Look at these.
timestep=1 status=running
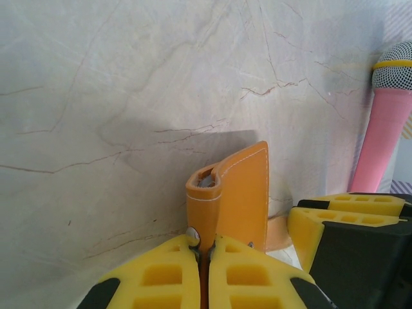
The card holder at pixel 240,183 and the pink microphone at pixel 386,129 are 22.0cm apart.
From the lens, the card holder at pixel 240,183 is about 11.4cm away.
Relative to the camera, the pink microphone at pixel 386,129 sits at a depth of 25.1cm.
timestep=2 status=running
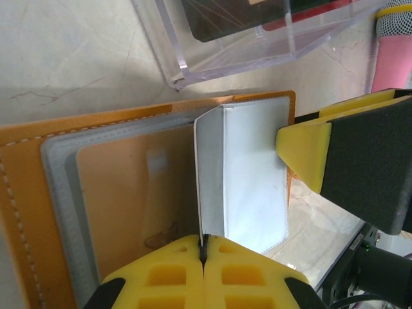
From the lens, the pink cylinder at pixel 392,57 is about 25.6cm away.
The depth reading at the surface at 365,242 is 35.0cm.
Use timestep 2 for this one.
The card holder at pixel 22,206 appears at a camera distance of 7.2cm.
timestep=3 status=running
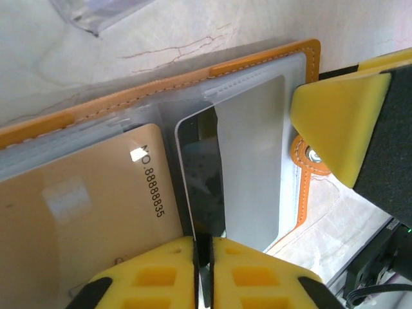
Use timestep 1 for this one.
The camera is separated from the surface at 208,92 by 10.9cm.
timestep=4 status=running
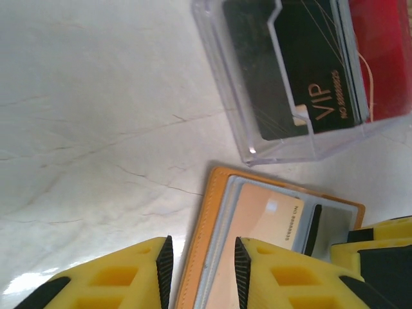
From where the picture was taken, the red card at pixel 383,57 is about 13.3cm away.
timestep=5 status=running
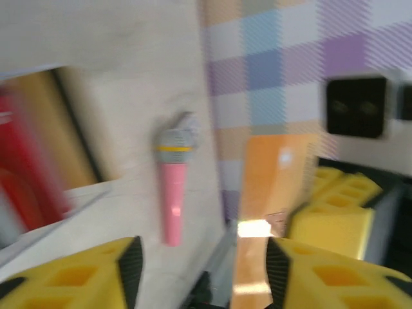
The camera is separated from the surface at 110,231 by 29.4cm.
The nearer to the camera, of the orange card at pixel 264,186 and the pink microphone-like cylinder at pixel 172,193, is the orange card.
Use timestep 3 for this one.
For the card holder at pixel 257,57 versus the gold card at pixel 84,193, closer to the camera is the gold card.
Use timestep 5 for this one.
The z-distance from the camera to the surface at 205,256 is 54.4cm.
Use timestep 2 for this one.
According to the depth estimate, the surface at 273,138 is 14.6cm from the camera.
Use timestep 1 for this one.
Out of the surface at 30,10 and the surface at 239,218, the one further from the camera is the surface at 239,218.
